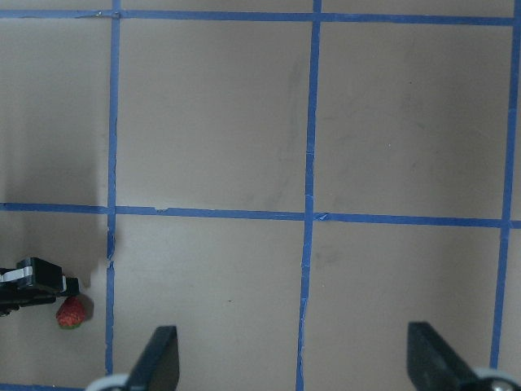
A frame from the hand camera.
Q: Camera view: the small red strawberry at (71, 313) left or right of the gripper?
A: left
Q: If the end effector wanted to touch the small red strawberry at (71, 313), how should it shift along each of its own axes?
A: left by 24.5 centimeters, down by 11.3 centimeters, forward by 28.2 centimeters
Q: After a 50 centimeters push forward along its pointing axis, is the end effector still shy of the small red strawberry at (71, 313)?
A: no
